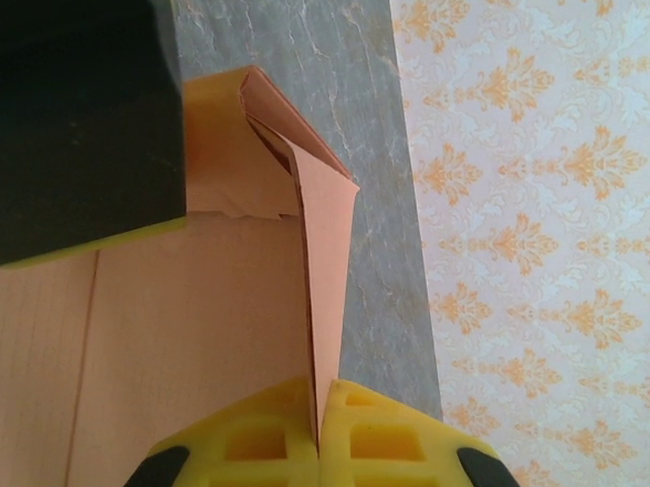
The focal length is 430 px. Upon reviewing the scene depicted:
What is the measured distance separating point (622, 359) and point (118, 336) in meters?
0.435

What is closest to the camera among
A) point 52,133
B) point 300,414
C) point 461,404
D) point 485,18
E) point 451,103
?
point 52,133

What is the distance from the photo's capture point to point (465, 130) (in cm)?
39.6

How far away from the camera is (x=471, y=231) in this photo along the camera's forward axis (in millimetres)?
426

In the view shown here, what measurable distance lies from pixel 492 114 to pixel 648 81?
0.111 m

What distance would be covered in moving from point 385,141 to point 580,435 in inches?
14.22

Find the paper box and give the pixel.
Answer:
(184,340)

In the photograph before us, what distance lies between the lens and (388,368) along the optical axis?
386 millimetres

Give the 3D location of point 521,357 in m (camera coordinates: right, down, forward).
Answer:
(0.202, 0.117, 0.447)

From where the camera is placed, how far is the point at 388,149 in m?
0.382

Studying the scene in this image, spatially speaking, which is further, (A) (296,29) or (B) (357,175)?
(B) (357,175)

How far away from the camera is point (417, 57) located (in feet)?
1.292

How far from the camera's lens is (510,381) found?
463mm

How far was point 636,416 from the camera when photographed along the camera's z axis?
0.410 meters

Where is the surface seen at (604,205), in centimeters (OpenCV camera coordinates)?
(23.5, -3.2, 36.2)

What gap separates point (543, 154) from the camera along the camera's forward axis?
14.63 inches

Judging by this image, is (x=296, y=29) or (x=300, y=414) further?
(x=296, y=29)

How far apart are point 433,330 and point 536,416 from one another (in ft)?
0.452
